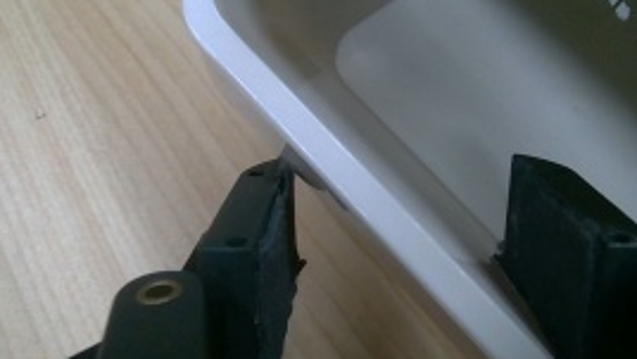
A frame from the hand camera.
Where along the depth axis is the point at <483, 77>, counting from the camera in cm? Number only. 15.3
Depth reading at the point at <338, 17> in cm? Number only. 14.7
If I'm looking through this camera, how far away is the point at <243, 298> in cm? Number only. 7.1
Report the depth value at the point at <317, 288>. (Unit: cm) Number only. 13.9
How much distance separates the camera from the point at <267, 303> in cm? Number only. 7.4
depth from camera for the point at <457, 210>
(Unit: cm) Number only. 12.6
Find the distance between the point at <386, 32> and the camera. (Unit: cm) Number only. 15.8
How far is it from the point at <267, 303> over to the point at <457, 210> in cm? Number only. 6.7
